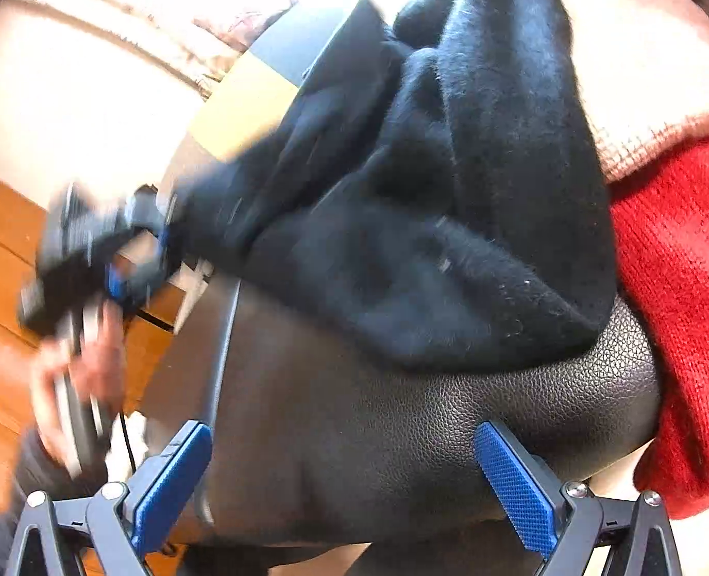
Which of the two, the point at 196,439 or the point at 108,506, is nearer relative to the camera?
the point at 108,506

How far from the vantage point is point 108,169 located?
3.720ft

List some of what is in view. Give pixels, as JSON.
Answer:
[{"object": "pink-beige cloth", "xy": [652, 70]}, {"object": "red knit garment", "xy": [688, 302]}]

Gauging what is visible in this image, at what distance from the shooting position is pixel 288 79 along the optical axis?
2.837ft

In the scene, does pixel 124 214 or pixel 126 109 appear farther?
pixel 126 109

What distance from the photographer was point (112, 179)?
1173mm

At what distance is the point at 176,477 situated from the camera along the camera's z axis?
72mm

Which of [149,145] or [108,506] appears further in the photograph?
[149,145]

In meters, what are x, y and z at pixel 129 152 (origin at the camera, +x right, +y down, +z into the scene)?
(-1.046, -0.686, 1.117)

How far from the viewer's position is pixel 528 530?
55 mm

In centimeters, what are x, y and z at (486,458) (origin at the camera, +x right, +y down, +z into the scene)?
(4.7, 5.8, 9.2)

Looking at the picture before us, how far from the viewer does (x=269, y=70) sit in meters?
0.853

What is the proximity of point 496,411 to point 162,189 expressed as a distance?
137.3 cm

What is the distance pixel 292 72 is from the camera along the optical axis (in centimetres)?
85.3

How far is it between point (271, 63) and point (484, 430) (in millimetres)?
1146

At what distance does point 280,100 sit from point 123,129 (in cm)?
83.8

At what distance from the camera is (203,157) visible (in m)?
1.012

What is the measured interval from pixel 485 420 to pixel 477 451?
13mm
